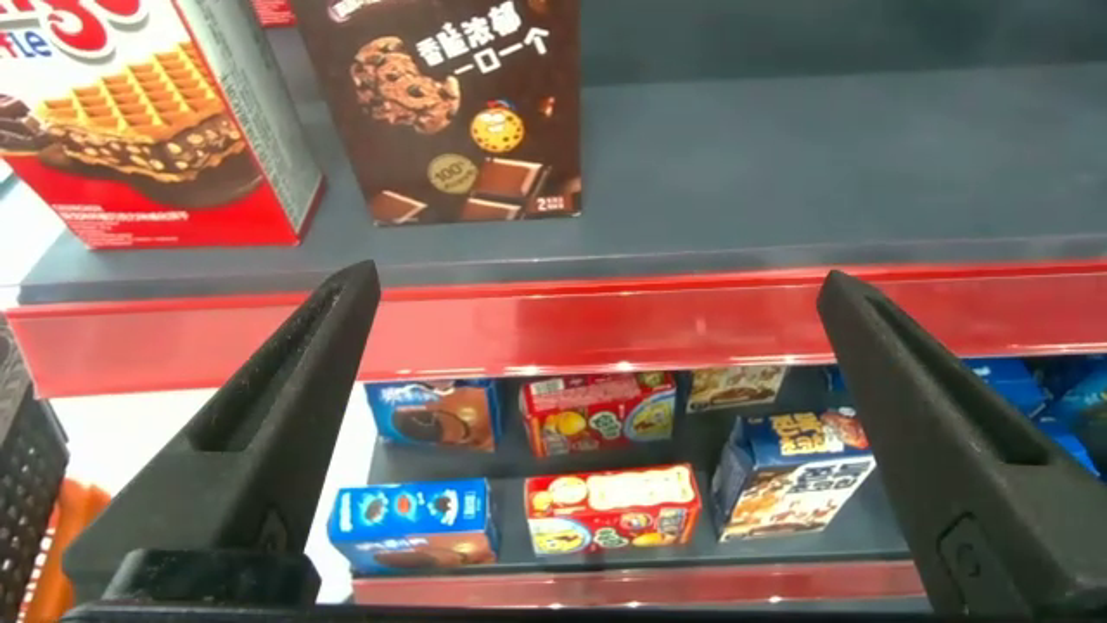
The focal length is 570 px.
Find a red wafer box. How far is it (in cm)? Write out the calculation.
Position in the image: (597, 511)
Edge pixels: (528, 517), (699, 502)
Span in the image = √((699 − 528)² + (517 − 502)²) = 172 px
Physical span ≈ 13.7 cm
Distance = focal length × physical span / span in the image = 570 × 13.7 / 172 = 45.4 cm
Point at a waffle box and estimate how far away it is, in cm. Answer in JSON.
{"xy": [156, 144], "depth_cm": 19.3}
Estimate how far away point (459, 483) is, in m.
0.463
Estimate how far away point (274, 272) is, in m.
0.220
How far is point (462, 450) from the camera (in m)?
0.565
